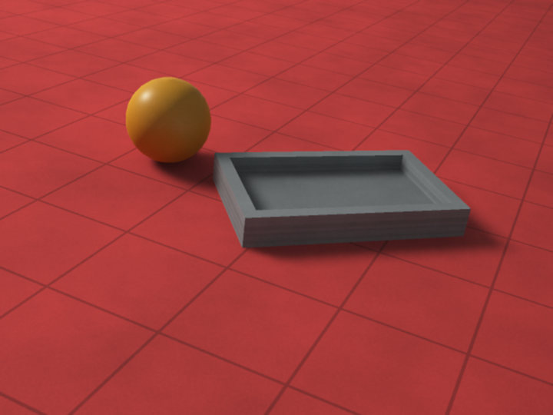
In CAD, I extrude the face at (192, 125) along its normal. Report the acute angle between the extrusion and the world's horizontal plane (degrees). 13
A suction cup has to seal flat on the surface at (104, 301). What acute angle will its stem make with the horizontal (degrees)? 90
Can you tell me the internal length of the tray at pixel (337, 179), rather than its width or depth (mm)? 93
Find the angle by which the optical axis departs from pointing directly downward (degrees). 62
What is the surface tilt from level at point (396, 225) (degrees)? 90
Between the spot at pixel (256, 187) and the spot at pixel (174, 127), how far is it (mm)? 49
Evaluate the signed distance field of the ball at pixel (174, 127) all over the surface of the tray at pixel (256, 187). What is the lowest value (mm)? 11
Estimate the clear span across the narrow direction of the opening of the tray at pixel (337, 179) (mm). 53
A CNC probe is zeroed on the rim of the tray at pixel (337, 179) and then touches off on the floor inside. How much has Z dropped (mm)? 8
